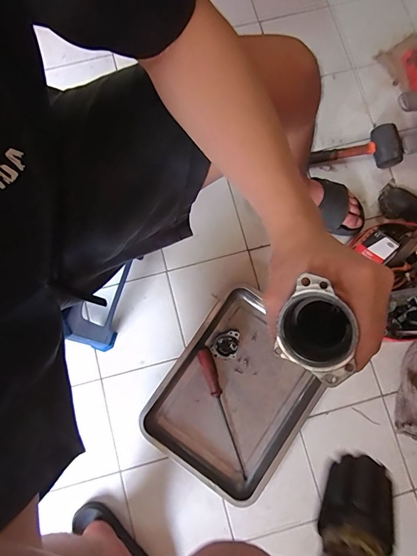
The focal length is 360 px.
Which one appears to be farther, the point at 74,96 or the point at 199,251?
the point at 199,251

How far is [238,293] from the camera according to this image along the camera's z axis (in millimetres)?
823

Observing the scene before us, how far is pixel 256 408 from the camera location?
781mm

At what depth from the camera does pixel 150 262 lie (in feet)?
2.77

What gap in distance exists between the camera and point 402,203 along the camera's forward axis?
0.85 meters

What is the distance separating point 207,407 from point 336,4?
1107 millimetres

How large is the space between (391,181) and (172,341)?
25.76 inches

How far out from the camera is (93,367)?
0.81m

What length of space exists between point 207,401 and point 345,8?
1.09 metres

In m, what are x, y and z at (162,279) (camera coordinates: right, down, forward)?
(-0.106, 0.003, 0.841)

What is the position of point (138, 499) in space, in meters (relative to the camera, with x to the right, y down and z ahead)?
(-0.146, 0.461, 0.748)

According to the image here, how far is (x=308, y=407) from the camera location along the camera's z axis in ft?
2.61

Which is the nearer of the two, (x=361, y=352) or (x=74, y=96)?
(x=361, y=352)

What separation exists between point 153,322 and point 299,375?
0.34 meters

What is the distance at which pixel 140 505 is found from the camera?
74.6cm

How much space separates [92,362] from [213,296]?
31.0 cm

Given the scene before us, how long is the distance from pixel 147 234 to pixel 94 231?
0.08 meters

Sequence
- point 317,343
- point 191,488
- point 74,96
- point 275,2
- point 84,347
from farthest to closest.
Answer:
point 275,2 > point 84,347 > point 191,488 > point 74,96 > point 317,343

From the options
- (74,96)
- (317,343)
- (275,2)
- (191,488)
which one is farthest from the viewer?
(275,2)

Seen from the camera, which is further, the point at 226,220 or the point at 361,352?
the point at 226,220

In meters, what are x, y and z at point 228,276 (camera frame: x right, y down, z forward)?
(0.046, -0.004, 0.836)

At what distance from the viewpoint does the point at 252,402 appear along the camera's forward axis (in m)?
0.78

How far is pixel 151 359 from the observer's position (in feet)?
2.63
